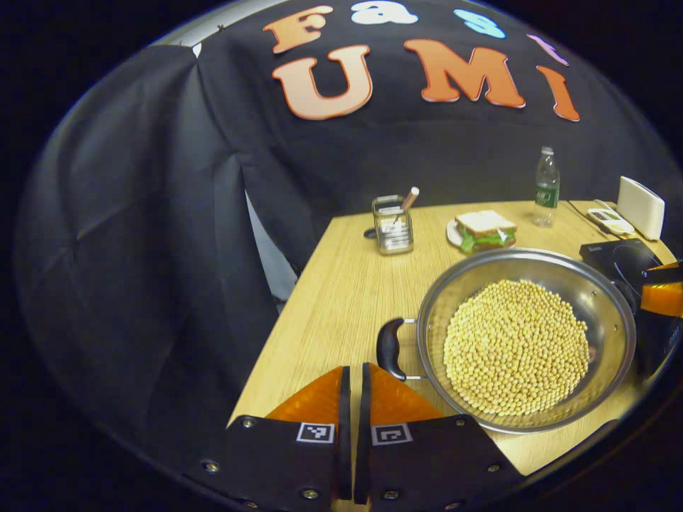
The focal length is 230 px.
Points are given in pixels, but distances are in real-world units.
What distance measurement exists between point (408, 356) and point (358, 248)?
289 millimetres

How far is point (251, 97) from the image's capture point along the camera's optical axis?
0.523m

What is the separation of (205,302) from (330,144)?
0.644 m

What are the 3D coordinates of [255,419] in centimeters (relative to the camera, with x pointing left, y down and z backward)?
(3.6, 7.4, -6.4)

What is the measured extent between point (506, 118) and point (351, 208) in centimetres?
63.6

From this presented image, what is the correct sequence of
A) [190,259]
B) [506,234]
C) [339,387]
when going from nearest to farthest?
[339,387] → [506,234] → [190,259]

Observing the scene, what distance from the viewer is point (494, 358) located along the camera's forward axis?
163 mm

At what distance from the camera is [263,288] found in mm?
725

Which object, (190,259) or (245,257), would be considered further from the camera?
(245,257)

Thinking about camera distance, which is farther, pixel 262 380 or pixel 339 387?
pixel 262 380

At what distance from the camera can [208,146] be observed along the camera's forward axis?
1.716 feet

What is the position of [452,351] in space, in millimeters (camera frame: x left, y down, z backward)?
(-105, 103, -180)

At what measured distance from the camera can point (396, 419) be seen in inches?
2.88

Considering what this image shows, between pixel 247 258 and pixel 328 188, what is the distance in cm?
37.0

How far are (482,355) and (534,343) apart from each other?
0.066 m

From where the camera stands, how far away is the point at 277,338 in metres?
0.271

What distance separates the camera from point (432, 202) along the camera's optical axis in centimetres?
67.0

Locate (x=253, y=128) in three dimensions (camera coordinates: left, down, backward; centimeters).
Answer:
(29.2, -47.4, -59.6)

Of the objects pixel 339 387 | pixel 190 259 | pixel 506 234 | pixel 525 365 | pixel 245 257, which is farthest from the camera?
pixel 245 257

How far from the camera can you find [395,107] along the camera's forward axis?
520 millimetres

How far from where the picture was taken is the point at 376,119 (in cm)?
55.5

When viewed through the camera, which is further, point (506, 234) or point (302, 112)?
point (302, 112)

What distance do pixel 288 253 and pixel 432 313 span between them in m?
0.688
